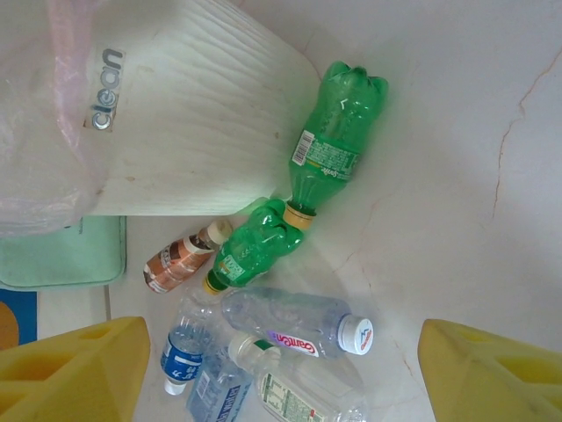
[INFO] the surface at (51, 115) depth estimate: 20 centimetres
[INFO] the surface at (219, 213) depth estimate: 39 centimetres
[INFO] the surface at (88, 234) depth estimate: 68 centimetres
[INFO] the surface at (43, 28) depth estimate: 18 centimetres
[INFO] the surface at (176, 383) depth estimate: 48 centimetres
